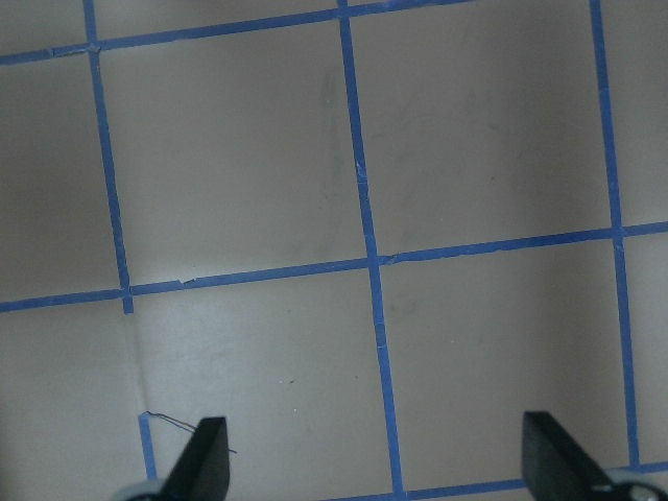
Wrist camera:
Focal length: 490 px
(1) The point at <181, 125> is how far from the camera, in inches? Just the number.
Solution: 18.5
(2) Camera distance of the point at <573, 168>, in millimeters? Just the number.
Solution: 467
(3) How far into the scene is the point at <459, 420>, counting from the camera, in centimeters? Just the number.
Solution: 48.4
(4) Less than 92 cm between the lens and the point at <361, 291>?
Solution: yes
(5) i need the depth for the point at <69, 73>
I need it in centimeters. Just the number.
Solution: 46.8
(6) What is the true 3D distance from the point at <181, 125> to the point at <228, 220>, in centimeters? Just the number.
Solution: 10.2
